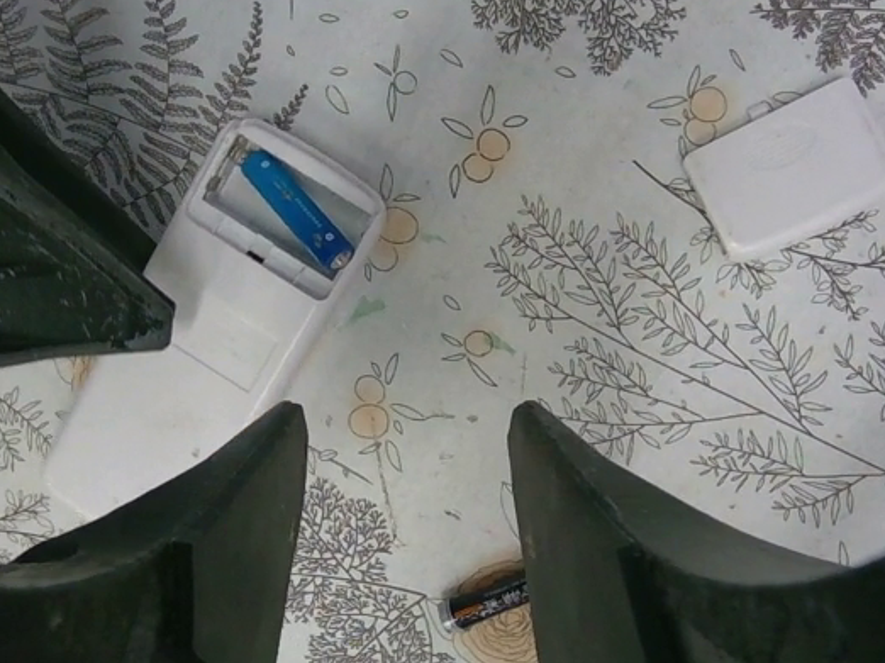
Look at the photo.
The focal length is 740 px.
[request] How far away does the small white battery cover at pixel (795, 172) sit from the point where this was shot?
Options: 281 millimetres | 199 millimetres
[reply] 199 millimetres
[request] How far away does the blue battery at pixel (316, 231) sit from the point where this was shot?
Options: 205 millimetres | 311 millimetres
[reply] 205 millimetres
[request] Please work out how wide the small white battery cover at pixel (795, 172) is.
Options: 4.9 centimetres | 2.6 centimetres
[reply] 4.9 centimetres
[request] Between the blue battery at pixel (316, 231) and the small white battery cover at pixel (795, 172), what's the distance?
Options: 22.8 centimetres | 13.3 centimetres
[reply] 13.3 centimetres
